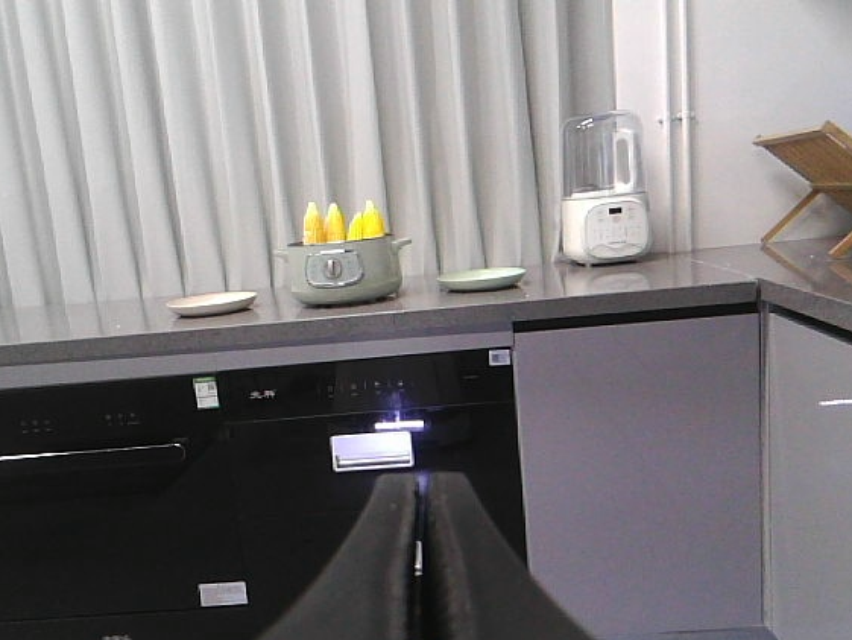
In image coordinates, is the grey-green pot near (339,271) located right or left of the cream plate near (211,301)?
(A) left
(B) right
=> (B)
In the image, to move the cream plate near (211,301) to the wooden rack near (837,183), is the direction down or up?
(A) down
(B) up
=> (B)
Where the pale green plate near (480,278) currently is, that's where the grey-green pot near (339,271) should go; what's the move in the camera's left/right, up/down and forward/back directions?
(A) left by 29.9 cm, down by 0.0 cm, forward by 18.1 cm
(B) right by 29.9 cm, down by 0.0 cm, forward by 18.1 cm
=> (B)
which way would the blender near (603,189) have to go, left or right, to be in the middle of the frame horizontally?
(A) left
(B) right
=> (A)
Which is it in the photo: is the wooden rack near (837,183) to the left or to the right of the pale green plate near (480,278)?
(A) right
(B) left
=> (A)
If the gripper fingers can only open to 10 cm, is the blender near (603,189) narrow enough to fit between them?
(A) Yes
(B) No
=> (B)
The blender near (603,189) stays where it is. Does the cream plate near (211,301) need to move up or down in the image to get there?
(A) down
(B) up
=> (B)
